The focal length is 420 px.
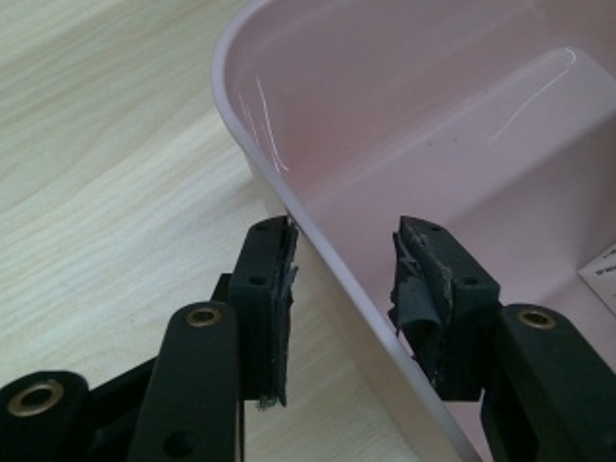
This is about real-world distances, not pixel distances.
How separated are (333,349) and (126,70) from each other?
197 mm

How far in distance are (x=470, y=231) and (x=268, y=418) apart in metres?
0.131

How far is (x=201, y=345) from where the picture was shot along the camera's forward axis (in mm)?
62

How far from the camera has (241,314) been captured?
73mm

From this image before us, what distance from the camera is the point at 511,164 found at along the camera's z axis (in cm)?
21.5

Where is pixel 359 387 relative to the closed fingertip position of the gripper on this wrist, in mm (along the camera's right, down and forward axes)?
(14, 64, 76)

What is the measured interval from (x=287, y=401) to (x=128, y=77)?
0.653ft

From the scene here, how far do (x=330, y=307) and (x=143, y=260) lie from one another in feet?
0.317

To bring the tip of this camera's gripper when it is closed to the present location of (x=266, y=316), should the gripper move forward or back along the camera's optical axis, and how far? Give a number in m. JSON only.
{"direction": "back", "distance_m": 0.041}

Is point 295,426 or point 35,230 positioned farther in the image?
point 35,230

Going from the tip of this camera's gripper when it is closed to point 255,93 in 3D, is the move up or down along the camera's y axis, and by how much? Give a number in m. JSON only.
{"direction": "up", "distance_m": 0.052}

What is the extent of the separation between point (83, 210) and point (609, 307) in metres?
0.265

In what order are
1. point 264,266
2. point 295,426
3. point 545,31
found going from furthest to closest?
point 545,31 → point 295,426 → point 264,266

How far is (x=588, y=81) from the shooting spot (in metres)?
0.227

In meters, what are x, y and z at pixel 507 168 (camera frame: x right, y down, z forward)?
(0.103, -0.032, 0.215)

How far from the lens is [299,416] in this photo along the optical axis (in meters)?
0.187

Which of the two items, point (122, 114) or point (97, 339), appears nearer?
point (97, 339)

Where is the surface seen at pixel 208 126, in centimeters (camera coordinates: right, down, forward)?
(-5.5, -5.8, 23.1)

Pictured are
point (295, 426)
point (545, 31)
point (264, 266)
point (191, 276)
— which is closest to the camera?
point (264, 266)

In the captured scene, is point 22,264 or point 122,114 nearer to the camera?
point 22,264

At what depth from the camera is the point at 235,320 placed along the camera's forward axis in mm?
68

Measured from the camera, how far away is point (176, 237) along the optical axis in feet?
0.698

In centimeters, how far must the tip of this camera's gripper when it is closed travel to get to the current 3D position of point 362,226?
9.9

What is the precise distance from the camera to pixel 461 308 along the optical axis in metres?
0.072

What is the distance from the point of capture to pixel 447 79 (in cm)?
21.5

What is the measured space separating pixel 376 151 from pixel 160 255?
0.123m

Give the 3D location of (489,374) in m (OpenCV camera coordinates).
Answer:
(0.032, 0.025, 0.073)
